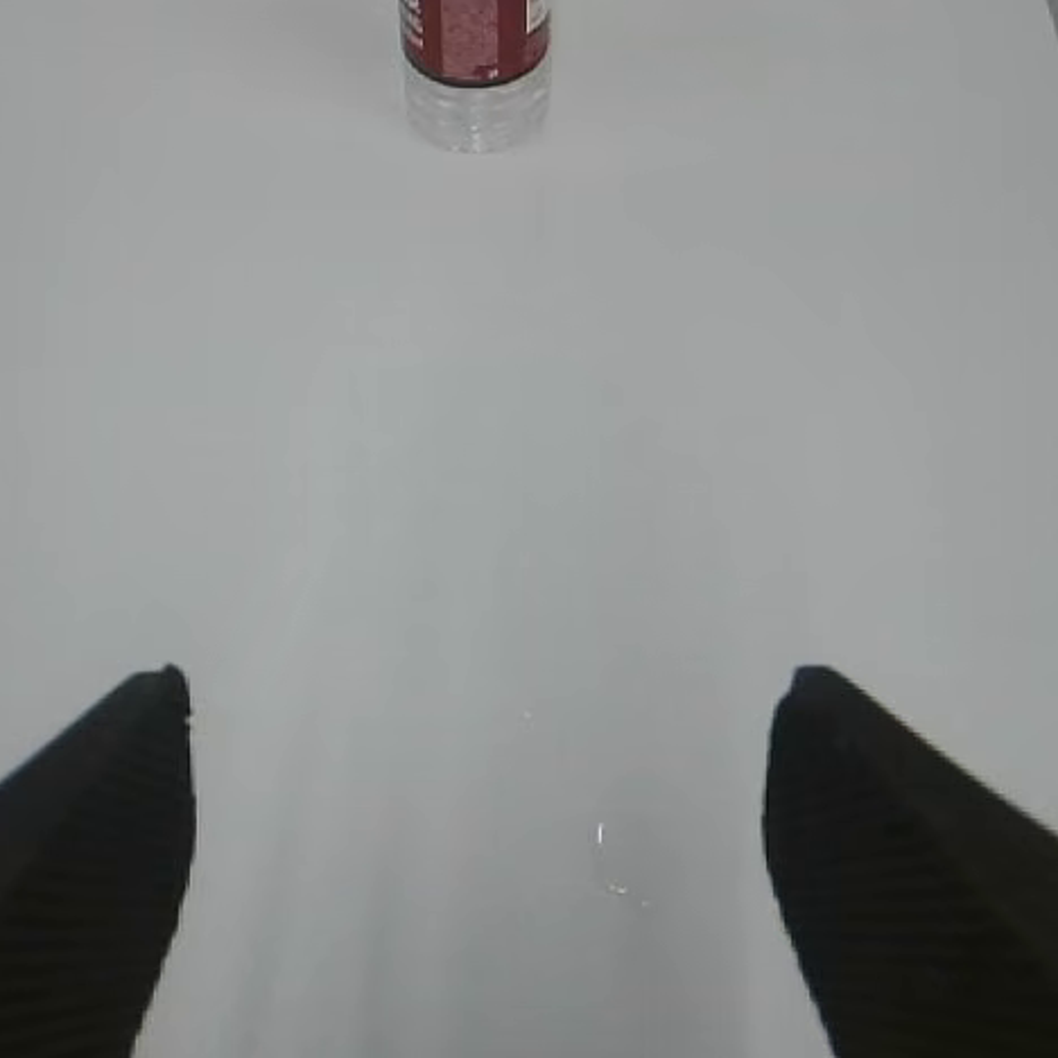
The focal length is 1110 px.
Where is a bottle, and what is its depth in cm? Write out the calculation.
Pixel: (475, 28)
Edge pixels: (405, 63), (548, 63)
Span in the image = 548 - 405 = 143 px
True span ≈ 5.9 cm
Distance from the camera = focal length * true span / span in the image = 1110 * 5.9 / 143 = 45.8 cm
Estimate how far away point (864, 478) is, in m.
0.39
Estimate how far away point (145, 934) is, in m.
0.10
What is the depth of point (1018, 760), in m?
0.34
